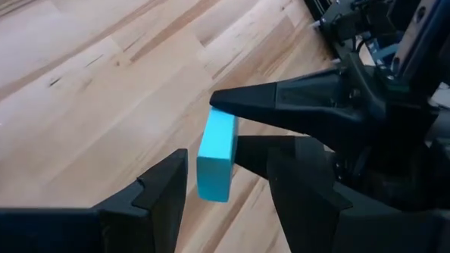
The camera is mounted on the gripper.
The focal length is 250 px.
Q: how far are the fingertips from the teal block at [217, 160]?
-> 0.7cm
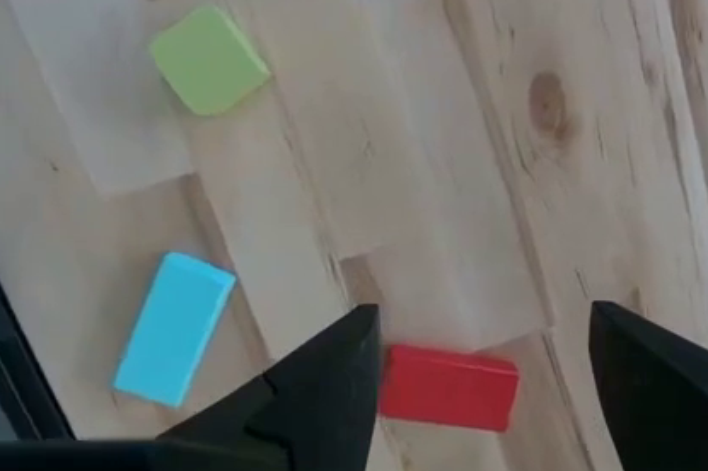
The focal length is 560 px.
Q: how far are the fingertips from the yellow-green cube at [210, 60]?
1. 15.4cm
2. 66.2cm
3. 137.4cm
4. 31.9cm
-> 1. 15.4cm
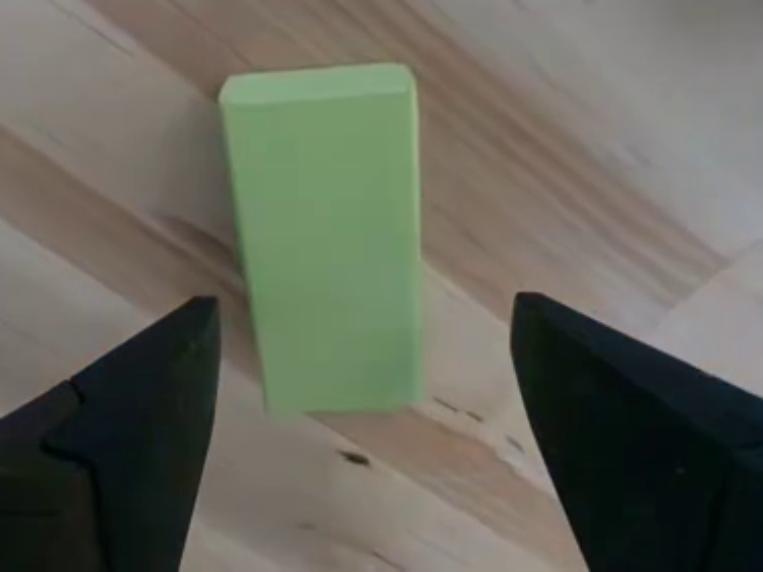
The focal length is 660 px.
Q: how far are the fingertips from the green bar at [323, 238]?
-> 1.6cm
